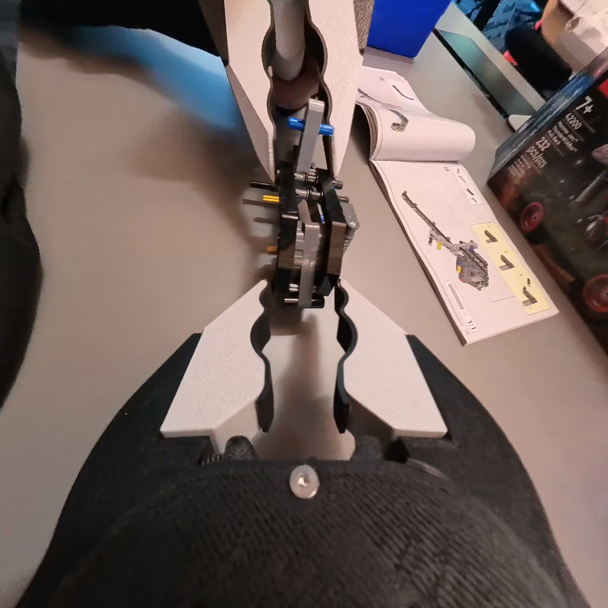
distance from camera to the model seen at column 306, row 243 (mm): 132
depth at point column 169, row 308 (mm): 152
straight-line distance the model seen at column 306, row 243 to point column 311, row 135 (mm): 59
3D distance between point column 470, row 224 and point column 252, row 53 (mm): 239
